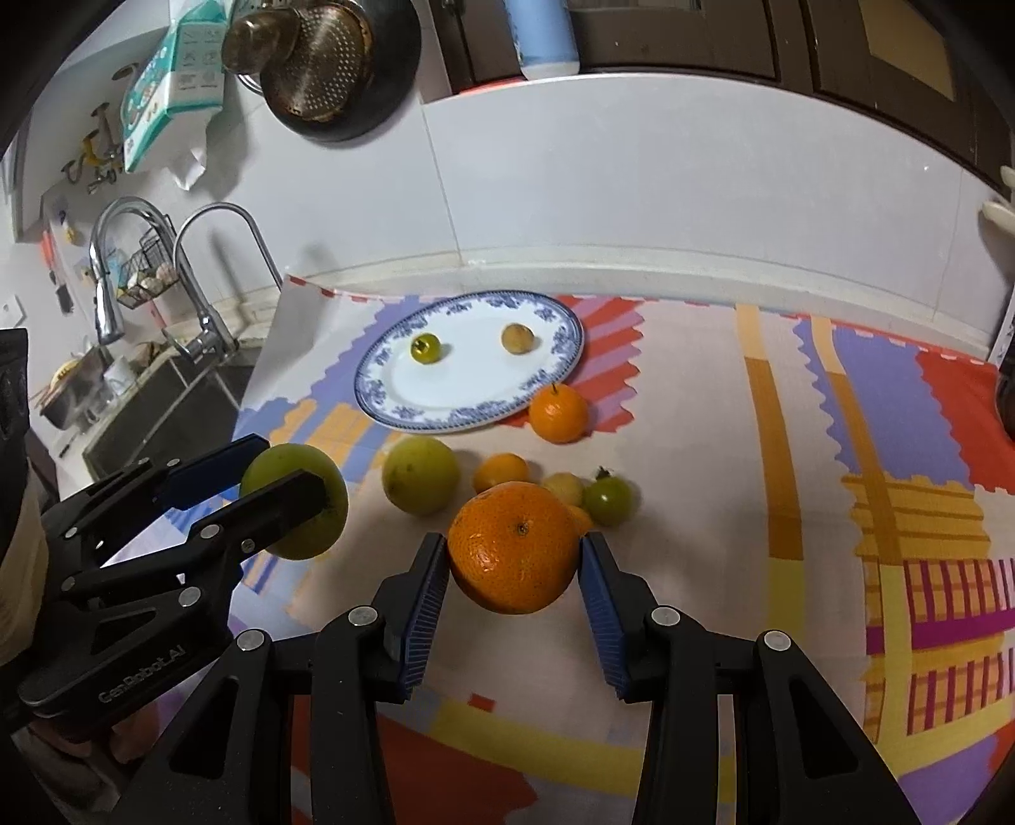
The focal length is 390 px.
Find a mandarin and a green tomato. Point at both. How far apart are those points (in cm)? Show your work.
Mandarin: at (558, 412), depth ≈ 25.3 cm
Green tomato: at (609, 497), depth ≈ 20.8 cm
Difference in the image plane ≈ 5.4 cm
Depth difference = 25.3 - 20.8 = 4.5 cm
Distance = √(difference in the image plane² + depth difference²) = √(5.4² + 4.5²) = 7.0 cm
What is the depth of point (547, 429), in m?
0.258
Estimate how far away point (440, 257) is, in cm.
43.5
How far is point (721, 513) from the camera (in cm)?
21.0
